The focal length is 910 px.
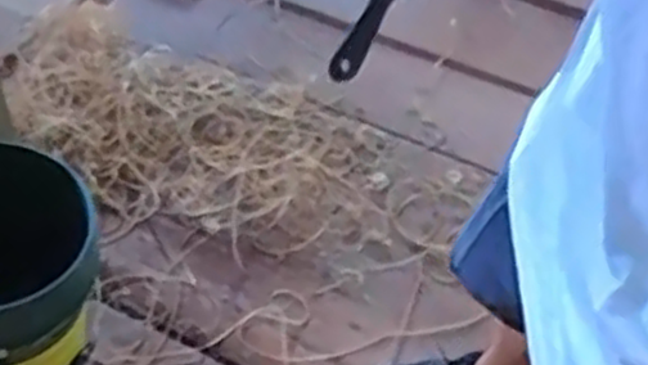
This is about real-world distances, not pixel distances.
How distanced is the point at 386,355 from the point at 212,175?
1.477 ft

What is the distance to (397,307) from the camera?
151.5cm

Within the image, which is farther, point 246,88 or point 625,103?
point 246,88

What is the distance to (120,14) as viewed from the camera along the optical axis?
1.840 metres

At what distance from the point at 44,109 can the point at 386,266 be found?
66.0cm

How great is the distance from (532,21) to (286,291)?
96.4 centimetres

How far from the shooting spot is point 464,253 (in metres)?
0.908

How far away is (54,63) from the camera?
1.668 meters

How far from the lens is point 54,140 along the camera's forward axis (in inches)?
61.37

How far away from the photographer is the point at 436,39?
6.808 ft

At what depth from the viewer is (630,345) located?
547mm

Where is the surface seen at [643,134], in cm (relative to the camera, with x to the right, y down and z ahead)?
(14.9, -2.2, 46.5)

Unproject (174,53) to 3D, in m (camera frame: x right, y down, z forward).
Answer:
(-0.298, -0.257, 1.805)

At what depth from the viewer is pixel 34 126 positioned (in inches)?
61.07

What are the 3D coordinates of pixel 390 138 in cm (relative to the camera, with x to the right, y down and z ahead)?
(12.0, -8.2, 176.7)

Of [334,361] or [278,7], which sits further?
[278,7]

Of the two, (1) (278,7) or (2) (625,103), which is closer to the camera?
(2) (625,103)

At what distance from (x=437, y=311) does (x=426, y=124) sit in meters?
0.425

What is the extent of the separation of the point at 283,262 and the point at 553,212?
2.930 ft

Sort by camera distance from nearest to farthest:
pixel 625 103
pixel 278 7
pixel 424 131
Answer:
1. pixel 625 103
2. pixel 424 131
3. pixel 278 7

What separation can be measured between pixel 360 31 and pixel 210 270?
0.830m

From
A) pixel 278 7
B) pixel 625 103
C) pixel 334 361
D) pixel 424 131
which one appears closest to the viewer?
pixel 625 103

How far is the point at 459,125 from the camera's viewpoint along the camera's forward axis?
5.880ft
